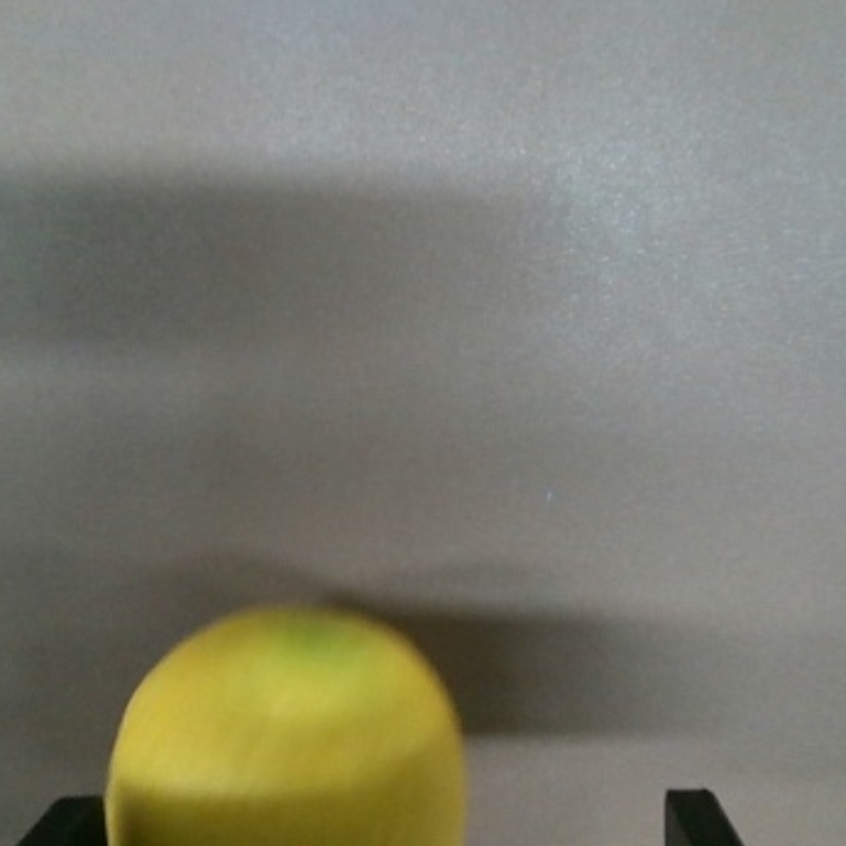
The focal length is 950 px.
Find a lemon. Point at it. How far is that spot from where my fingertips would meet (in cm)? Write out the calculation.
Where the fingertips would meet: pixel (388, 805), depth ≈ 16.4 cm
Lemon: pixel (284, 805), depth ≈ 13.8 cm
Ahead = object depth − fingertip depth = 13.8 − 16.4 = -2.6 cm
Right of the fingertips ≈ -1.3 cm
Down from the fingertips ≈ -0.9 cm
Total distance = √(ahead² + right² + down²) = √((-2.6)² + (-1.3)² + (-0.9)²) = 3.0 cm
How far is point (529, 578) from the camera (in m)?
0.19
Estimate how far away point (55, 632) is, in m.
0.19
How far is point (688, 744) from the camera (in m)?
0.20
